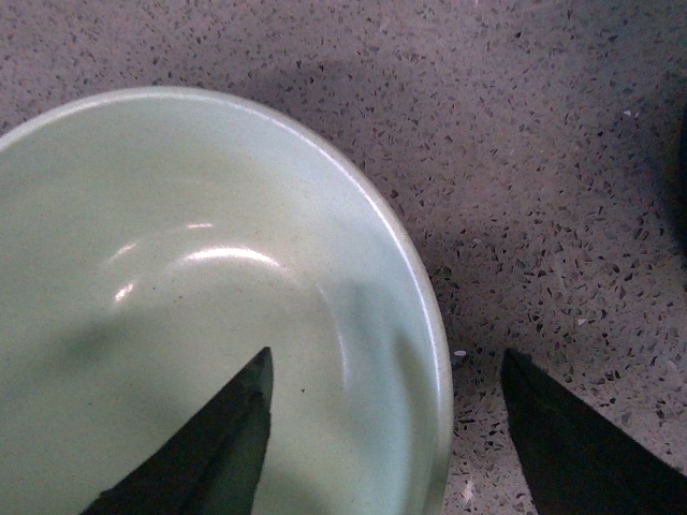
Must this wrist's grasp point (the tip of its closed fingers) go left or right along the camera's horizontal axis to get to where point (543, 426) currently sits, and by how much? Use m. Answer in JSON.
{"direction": "right", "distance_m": 0.031}

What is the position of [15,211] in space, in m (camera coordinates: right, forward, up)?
(-0.082, 0.106, 0.013)

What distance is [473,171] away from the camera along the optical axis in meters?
0.14

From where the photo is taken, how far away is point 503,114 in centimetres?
14.1

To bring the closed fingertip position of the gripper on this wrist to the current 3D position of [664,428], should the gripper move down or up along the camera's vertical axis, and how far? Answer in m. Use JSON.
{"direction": "down", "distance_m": 0.025}

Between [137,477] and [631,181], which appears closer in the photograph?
[137,477]

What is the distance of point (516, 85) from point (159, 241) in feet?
0.42

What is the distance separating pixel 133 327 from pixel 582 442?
131mm

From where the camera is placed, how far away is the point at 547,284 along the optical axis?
0.13 metres

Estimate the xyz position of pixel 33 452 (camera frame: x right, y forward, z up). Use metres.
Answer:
(-0.089, 0.121, -0.054)

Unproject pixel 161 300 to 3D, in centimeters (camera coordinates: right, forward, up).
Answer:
(-6.1, 14.2, -1.3)

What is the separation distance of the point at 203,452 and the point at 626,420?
0.12m

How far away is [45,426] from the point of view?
124mm

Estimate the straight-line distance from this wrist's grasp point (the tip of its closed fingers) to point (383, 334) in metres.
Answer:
0.02

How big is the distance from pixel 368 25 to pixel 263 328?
113 mm

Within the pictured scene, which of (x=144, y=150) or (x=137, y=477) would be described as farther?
(x=144, y=150)

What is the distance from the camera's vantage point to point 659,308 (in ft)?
0.41

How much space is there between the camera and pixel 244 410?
0.253 feet

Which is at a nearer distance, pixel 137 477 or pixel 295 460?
pixel 137 477

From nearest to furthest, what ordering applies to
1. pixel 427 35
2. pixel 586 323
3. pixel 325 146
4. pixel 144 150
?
pixel 325 146 → pixel 144 150 → pixel 586 323 → pixel 427 35

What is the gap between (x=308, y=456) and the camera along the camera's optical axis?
13.2 centimetres

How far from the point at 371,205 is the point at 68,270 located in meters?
0.10

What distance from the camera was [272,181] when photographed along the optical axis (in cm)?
11.0

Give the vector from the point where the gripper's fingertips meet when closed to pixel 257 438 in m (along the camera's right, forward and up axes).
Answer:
(-0.025, -0.014, -0.013)

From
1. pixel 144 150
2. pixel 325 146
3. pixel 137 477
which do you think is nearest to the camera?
pixel 137 477

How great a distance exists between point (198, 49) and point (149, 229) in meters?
0.08

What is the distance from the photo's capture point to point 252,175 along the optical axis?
0.11 metres
